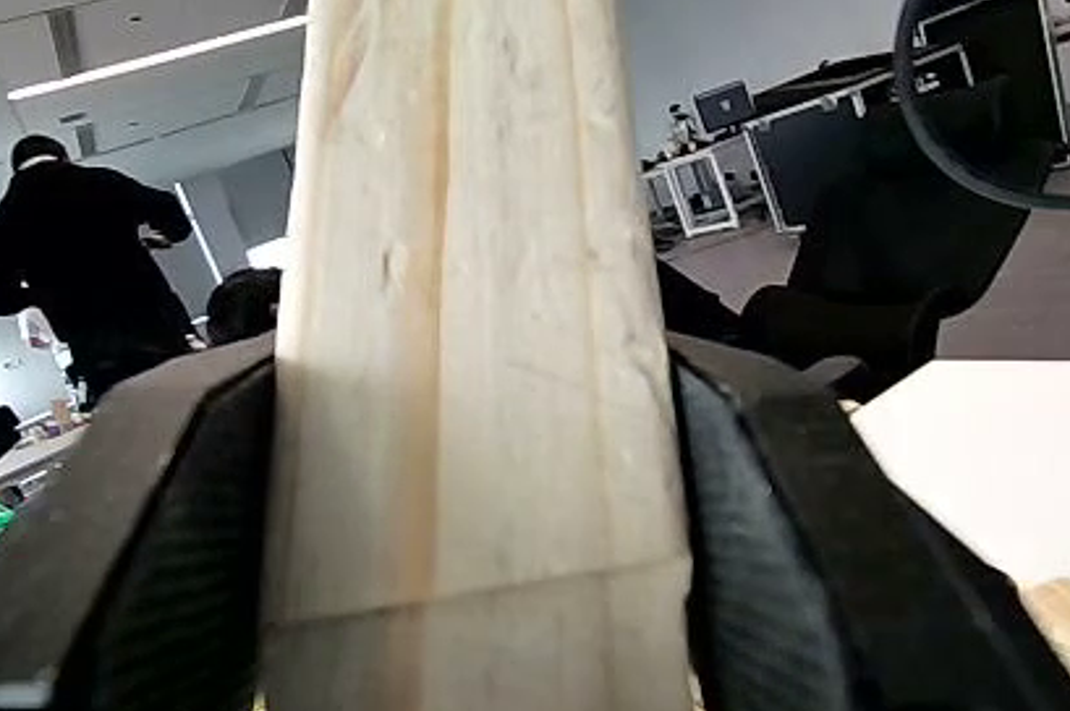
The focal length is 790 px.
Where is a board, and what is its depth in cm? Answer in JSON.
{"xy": [480, 565], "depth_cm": 7.2}
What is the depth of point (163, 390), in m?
0.071
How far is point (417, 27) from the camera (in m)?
0.097
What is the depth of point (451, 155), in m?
0.090
